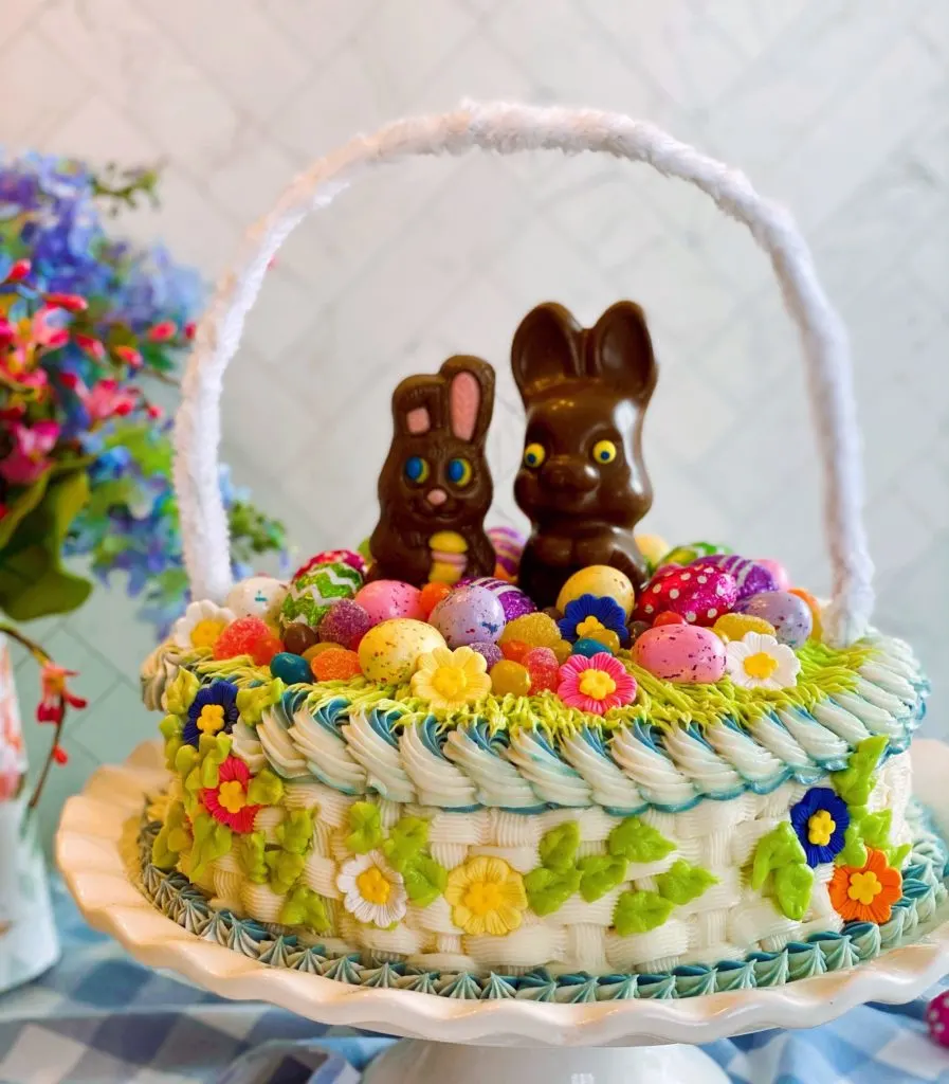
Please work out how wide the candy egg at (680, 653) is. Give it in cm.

roughly 1.8 centimetres

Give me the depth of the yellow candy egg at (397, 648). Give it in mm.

509 millimetres from the camera.

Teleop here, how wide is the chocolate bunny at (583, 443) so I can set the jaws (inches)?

I'd estimate 1.5 inches.

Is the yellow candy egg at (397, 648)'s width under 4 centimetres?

Yes.

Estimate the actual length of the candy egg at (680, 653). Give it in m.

It comes to about 0.028 metres.

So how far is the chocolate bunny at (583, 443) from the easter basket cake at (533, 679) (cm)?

Roughly 9.4 centimetres.

